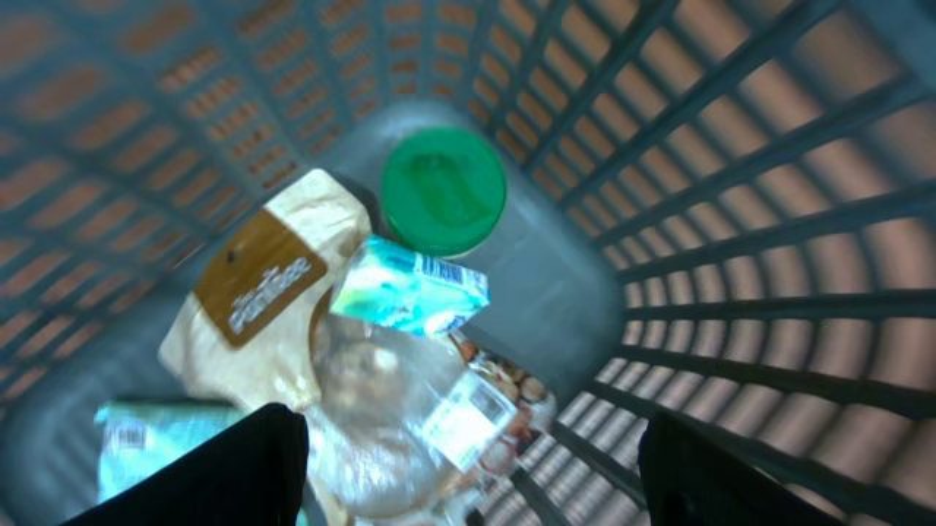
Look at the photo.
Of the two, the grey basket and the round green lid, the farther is the round green lid.
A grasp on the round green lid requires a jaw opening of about 6.5 centimetres.
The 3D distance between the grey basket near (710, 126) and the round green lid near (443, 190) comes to 12.8 centimetres.
